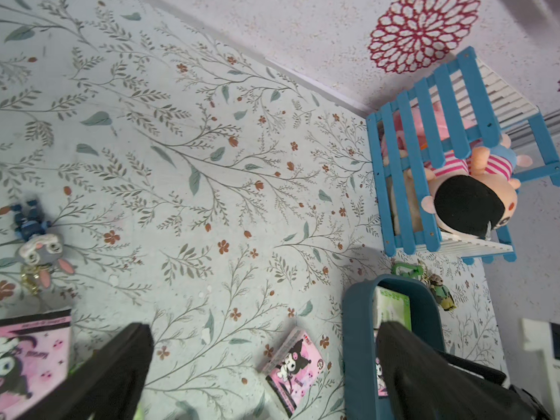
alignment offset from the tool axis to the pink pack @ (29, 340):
left: 19.7 centimeters, down: 10.6 centimeters
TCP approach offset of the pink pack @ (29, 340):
7.0 centimeters
